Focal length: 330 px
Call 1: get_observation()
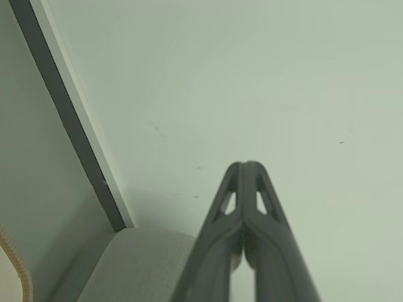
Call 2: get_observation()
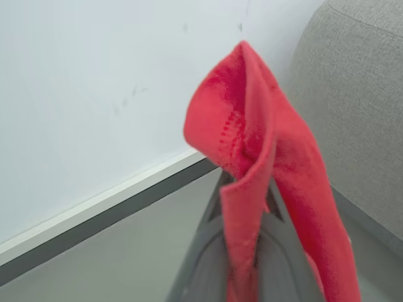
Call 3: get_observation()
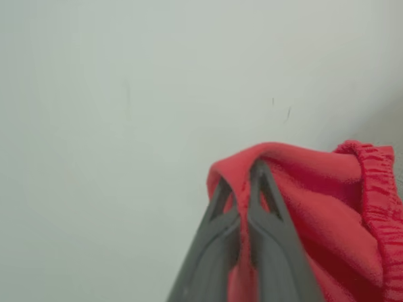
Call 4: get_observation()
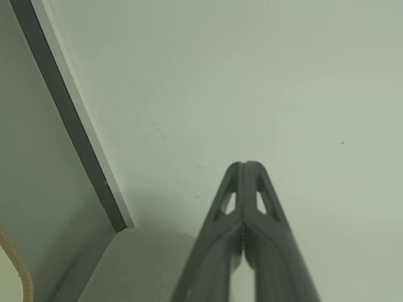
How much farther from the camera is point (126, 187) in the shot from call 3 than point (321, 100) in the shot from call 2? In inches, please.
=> 4.4 in
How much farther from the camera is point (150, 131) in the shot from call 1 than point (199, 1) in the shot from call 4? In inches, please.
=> 7.4 in
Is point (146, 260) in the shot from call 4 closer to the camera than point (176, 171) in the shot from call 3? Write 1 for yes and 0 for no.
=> 0
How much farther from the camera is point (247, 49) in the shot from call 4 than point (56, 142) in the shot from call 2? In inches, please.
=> 3.2 in
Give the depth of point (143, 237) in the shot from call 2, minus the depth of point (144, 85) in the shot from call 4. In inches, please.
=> -4.5 in
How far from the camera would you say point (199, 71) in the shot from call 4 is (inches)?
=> 22.1 in
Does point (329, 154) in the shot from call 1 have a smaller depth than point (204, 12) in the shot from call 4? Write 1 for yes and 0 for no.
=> 0
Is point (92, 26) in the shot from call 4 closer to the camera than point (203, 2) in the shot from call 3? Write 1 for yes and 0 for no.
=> 0
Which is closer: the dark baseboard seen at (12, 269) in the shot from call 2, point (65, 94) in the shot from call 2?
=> point (65, 94) in the shot from call 2
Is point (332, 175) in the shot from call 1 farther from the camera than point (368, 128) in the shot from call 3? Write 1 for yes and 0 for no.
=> 1
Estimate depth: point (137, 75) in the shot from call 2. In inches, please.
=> 17.4 in
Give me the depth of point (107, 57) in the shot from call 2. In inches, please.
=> 16.1 in
